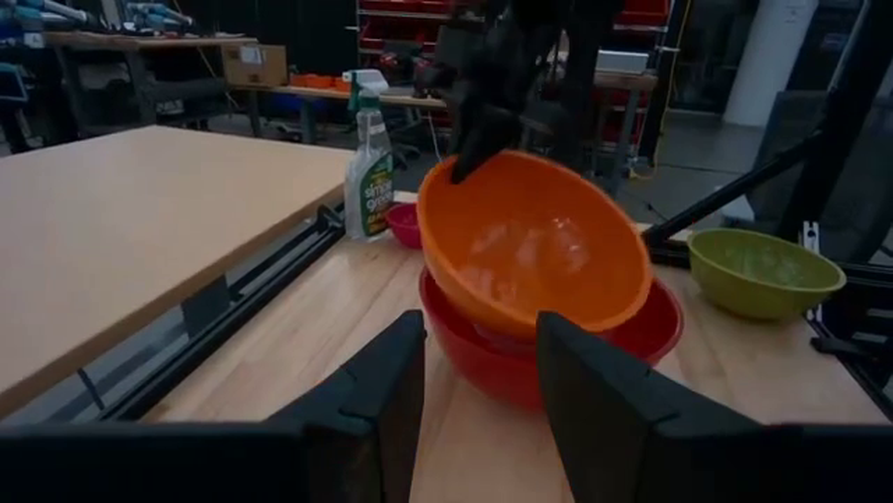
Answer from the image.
Q1. Can I get the width of the bottle in centimetres? Roughly is fine. Just the number.
A1. 7

Q2. How long does the bottle measure from end to end in centimetres? Roughly is fine. Just the number.
A2. 24

Q3. Is the red bowl seen at column 401, row 217 nearer the camera than the orange bowl seen at column 535, row 246, or is it the reverse?
A3. orange bowl

Q4. How far away from the viewer does the bottle sit in centimetres? Roughly is fine. Just the number.
A4. 74

